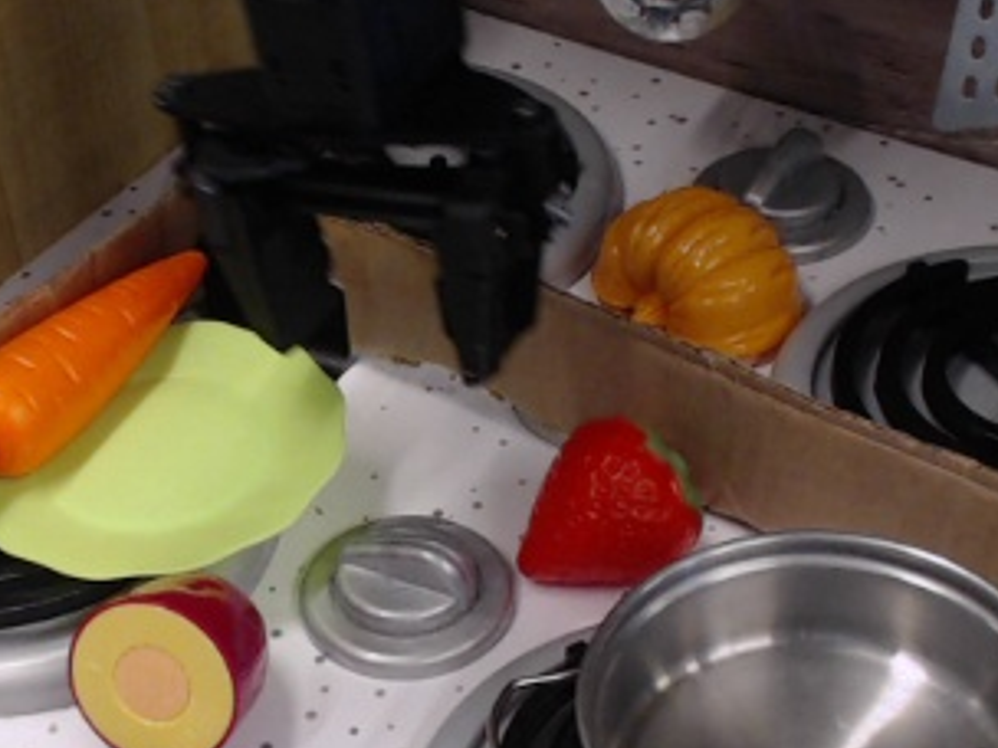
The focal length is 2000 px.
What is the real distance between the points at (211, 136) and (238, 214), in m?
0.020
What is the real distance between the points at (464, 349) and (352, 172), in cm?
4.8
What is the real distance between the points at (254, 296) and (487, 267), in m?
0.070
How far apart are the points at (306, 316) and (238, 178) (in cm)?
4.6
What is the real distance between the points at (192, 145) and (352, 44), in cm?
6.8
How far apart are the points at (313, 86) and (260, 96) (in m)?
0.027
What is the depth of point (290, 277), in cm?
49.2
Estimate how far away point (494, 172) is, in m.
0.435
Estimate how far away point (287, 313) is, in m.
0.494
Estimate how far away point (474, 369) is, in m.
0.465
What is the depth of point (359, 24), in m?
0.421
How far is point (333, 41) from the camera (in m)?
0.423
